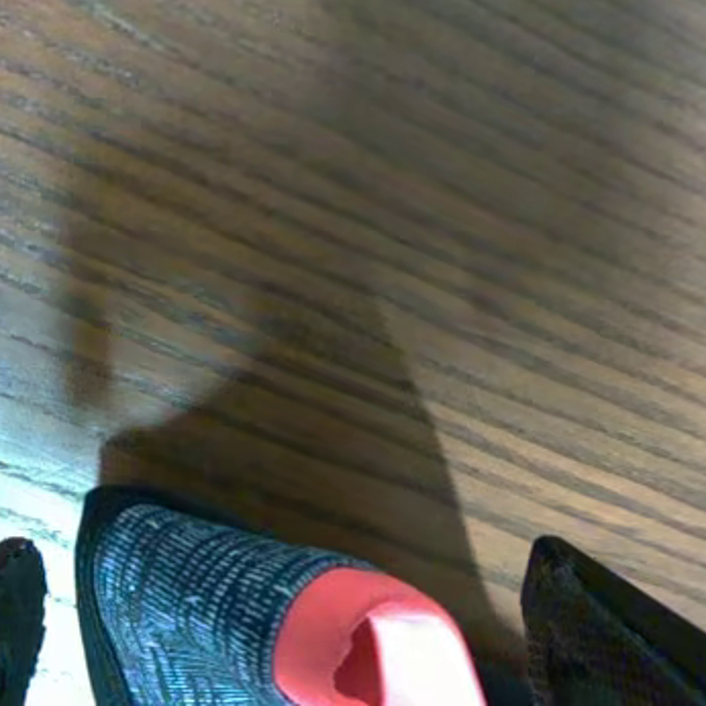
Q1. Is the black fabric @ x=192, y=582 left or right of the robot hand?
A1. left

